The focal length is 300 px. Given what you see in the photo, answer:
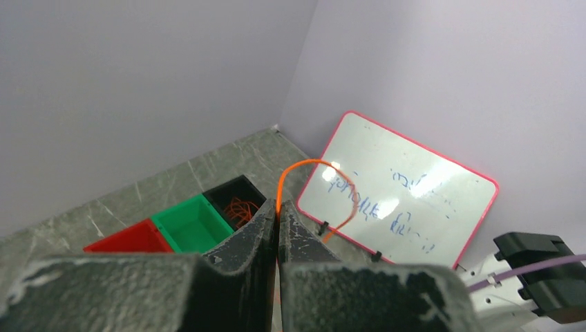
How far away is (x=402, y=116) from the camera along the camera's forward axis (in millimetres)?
792

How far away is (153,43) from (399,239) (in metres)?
0.697

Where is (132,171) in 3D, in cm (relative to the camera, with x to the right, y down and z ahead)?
(-38.3, 1.0, 71.0)

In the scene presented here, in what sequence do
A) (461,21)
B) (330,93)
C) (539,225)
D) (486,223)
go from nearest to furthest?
(461,21)
(539,225)
(486,223)
(330,93)

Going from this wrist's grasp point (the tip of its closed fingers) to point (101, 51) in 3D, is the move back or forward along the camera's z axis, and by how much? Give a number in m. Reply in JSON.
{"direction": "forward", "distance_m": 0.345}

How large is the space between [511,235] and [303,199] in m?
0.494

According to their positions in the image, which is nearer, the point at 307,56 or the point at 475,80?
the point at 475,80

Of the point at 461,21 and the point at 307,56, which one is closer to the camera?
the point at 461,21

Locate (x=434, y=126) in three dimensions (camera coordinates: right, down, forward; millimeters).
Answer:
(359, -103, 751)

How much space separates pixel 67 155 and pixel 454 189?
33.27 inches

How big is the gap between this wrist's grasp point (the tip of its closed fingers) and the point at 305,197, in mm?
650

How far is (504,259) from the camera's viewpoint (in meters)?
0.360

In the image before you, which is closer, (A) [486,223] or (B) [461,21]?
(B) [461,21]

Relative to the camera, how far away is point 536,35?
56.4cm

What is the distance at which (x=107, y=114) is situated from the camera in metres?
0.573

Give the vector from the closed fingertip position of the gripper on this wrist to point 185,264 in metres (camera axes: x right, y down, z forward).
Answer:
(-0.006, -0.006, -0.116)

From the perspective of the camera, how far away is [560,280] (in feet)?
1.082

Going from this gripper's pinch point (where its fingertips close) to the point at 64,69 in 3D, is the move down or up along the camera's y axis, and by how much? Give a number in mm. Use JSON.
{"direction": "up", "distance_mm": 174}

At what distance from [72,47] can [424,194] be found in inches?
30.30

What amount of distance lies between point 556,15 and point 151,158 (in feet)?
2.905

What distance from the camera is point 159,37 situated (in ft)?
1.812

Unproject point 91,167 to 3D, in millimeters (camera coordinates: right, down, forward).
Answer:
(-420, -2, 618)

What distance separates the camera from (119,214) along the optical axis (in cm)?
66.4

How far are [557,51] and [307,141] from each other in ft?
2.202

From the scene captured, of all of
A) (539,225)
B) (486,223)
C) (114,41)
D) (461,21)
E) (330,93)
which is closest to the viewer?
(114,41)

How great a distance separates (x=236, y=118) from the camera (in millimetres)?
887

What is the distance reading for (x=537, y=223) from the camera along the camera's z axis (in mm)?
685
